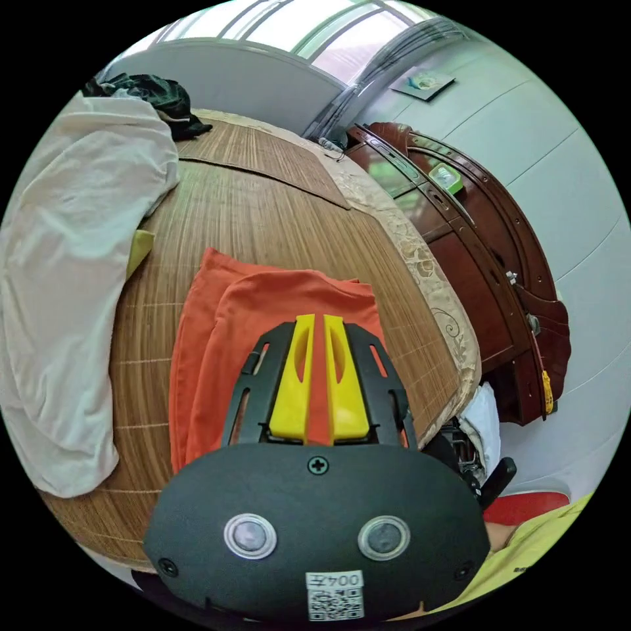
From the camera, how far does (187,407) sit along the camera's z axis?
14.5 centimetres

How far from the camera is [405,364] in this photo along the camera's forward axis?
0.378 meters

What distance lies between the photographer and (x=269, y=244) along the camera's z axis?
1.035 feet

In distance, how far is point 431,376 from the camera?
42.0 centimetres

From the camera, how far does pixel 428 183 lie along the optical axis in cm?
73.8

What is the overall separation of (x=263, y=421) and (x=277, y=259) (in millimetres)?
290

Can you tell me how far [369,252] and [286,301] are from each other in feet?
1.239

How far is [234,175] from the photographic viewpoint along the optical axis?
0.351 meters

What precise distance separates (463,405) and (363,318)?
58.7 centimetres

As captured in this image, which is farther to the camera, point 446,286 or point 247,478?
point 446,286

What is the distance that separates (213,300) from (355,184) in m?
0.993

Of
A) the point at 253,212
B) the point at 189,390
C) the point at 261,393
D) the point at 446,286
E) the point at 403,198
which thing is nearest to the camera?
the point at 261,393

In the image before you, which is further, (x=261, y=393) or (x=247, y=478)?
(x=261, y=393)

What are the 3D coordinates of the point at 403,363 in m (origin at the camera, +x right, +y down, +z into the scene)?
(0.189, 0.093, 0.376)

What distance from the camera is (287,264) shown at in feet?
1.039

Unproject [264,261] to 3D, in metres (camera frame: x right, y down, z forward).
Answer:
(-0.088, -0.099, 0.292)

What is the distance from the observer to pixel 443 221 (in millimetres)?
696

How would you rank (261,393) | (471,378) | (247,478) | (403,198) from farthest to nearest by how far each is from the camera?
1. (403,198)
2. (471,378)
3. (261,393)
4. (247,478)

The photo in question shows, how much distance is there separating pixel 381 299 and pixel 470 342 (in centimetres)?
46.4

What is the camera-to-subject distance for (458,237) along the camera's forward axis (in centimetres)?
65.4

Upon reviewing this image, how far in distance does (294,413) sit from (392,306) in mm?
444

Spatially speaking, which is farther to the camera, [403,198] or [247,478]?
[403,198]

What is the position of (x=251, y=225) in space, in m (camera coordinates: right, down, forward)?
(-0.124, -0.179, 0.311)
